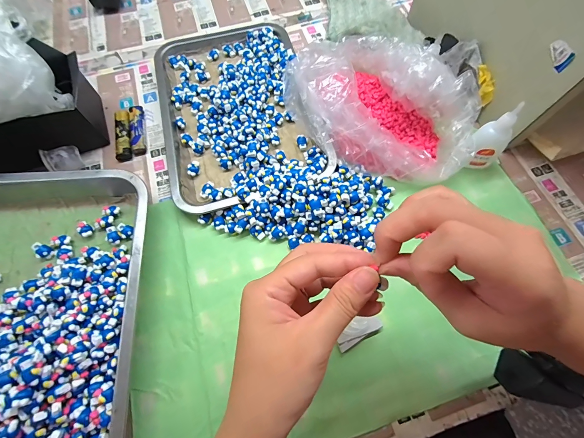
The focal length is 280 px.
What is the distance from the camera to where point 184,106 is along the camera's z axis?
16.31 inches

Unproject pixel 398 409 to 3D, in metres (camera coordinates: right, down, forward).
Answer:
(0.101, 0.182, 0.264)

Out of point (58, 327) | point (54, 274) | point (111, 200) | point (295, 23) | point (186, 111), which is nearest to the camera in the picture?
point (58, 327)

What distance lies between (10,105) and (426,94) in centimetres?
45.4

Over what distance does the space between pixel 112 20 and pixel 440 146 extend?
1.936 feet

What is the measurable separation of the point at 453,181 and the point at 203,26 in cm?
47.7

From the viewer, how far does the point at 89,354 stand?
261mm

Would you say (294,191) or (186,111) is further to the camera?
(186,111)

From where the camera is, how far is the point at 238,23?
48.7 centimetres

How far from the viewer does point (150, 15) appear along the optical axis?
19.50 inches

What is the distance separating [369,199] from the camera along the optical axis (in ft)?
1.118

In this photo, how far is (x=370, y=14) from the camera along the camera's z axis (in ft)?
1.530

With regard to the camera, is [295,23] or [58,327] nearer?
[58,327]

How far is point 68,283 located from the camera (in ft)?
0.963

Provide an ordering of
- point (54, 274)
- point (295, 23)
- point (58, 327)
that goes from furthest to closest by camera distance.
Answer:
1. point (295, 23)
2. point (54, 274)
3. point (58, 327)

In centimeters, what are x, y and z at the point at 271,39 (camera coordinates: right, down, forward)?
(-3.2, -28.1, 43.2)

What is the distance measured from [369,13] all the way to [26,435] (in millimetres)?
687

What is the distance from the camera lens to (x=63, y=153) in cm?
35.4

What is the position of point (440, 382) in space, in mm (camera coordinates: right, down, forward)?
(145, 160, 271)

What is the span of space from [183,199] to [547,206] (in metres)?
0.447

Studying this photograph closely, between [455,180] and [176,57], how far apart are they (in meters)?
0.451

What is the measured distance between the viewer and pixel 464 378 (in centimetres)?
26.9

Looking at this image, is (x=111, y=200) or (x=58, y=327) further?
(x=111, y=200)
